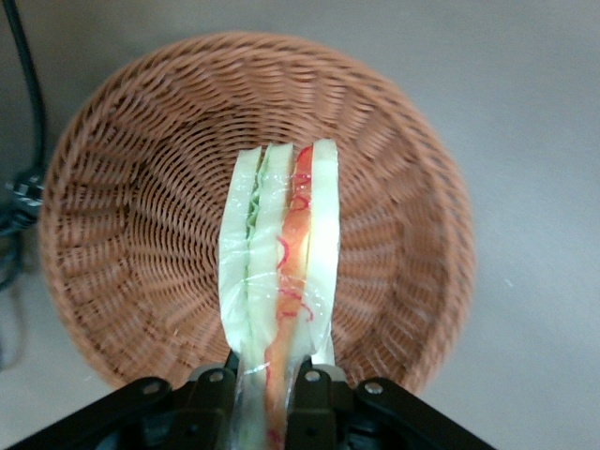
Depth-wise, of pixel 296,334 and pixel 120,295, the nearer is pixel 296,334.
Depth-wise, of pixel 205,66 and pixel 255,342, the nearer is pixel 255,342.
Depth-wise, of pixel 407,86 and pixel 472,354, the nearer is pixel 407,86.
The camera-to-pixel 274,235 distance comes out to 14 cm.
